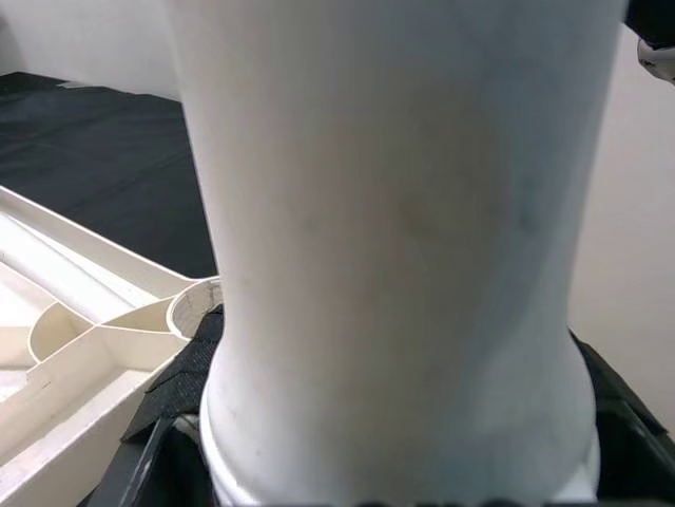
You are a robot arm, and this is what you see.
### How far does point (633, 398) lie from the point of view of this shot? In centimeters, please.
6.7 centimeters

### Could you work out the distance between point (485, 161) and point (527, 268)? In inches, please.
0.6 inches

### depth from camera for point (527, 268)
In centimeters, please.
5.9 centimeters

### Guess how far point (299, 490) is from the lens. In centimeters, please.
6.1 centimeters

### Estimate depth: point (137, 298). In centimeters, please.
29.4 centimeters

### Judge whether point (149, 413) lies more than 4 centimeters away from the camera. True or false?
True

